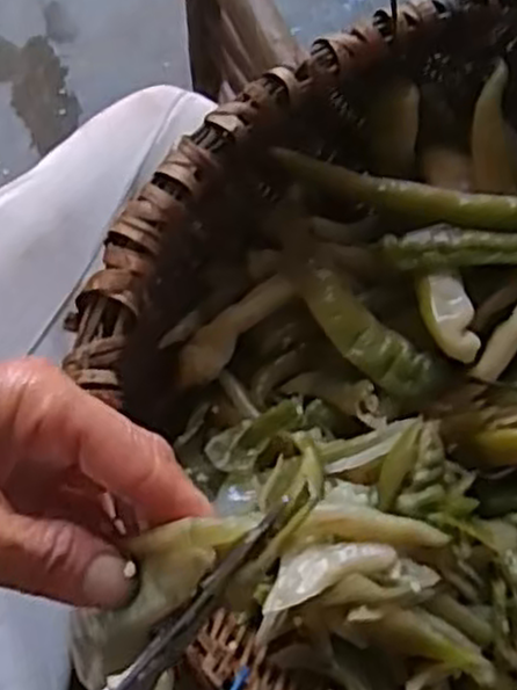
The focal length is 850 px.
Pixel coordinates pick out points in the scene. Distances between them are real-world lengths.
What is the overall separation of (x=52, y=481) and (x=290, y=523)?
0.289ft

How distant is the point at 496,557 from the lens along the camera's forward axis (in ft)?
1.365

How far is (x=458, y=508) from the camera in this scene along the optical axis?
1.344ft

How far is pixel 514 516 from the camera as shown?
0.421m

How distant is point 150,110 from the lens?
0.477 metres

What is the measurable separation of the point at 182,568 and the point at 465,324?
0.201 meters

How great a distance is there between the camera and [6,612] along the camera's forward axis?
42.2 centimetres

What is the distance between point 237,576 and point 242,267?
211mm

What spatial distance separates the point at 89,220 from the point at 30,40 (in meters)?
0.574

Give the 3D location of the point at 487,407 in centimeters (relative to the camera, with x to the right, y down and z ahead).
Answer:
(11.1, 2.8, 42.1)

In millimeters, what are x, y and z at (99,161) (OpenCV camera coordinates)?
(-86, -100, 458)

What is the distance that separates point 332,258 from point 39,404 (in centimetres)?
22.5

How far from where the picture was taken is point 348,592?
0.383 meters

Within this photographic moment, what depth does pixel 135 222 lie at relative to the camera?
14.43 inches

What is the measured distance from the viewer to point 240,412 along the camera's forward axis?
42.9 cm

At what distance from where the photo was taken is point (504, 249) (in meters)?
0.421

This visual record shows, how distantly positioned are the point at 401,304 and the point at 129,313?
158mm

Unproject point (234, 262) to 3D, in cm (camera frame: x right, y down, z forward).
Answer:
(-1.2, -4.5, 45.3)
